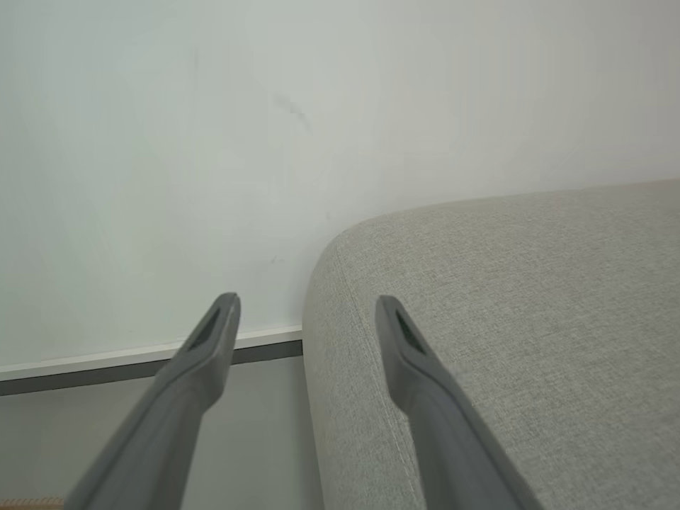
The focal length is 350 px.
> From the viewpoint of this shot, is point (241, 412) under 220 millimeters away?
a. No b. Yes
a
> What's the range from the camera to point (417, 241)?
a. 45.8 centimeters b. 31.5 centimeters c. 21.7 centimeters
b
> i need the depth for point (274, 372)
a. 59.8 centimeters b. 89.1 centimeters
a
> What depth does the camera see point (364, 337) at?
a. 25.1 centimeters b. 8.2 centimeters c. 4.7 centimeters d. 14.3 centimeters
a
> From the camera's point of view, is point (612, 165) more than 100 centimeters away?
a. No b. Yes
a
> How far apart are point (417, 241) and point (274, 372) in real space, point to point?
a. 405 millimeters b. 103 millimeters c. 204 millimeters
a
